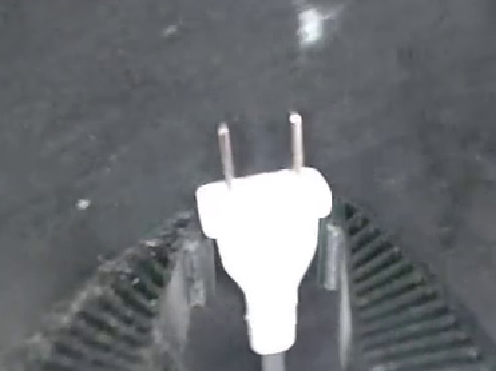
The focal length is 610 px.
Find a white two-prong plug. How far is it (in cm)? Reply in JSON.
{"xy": [262, 216], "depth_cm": 11.1}
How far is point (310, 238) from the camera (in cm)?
11.5
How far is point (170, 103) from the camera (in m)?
0.108
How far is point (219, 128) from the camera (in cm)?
11.1
